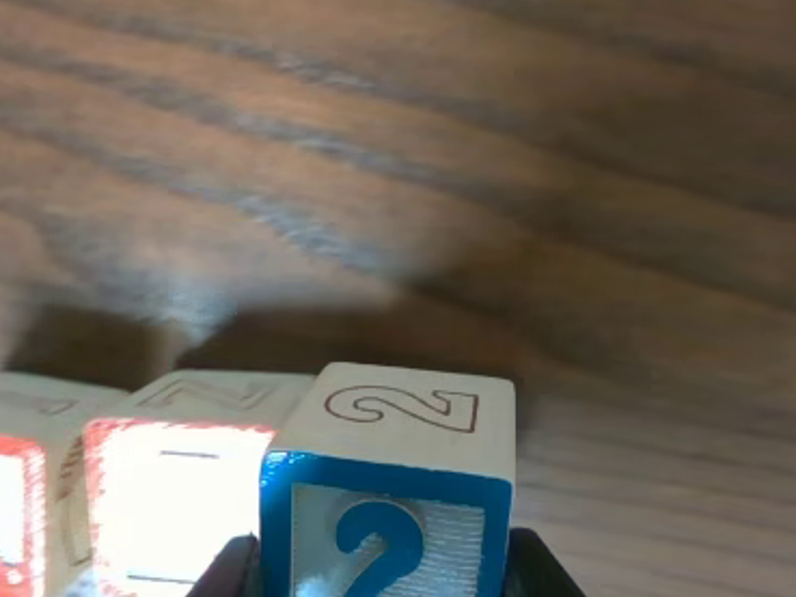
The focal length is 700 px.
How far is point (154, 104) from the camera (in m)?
0.12
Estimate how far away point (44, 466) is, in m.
0.11
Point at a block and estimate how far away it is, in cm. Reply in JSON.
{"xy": [387, 473], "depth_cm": 8.0}
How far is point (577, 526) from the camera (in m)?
0.13
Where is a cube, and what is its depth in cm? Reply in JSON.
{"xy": [182, 440], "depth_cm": 10.2}
